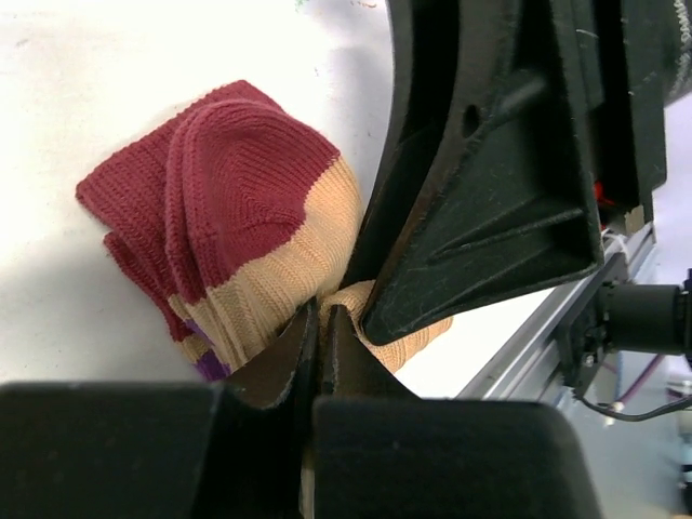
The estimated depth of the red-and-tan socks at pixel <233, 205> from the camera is 0.12 meters.
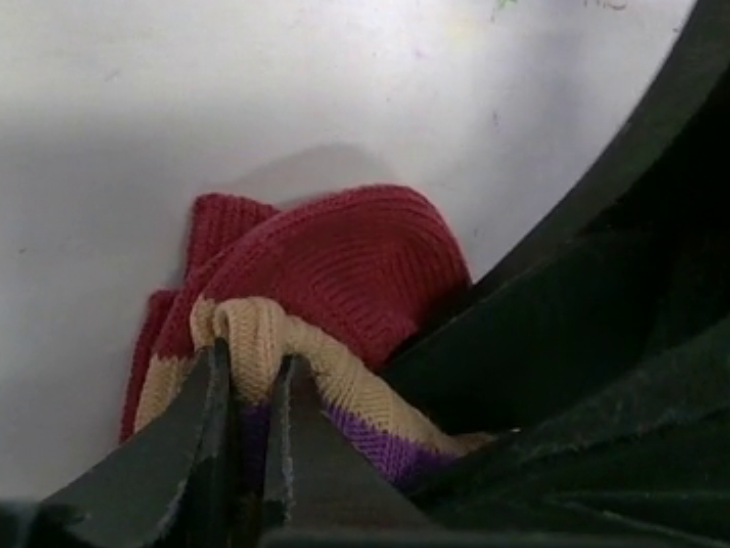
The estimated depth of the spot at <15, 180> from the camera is 0.14 meters.
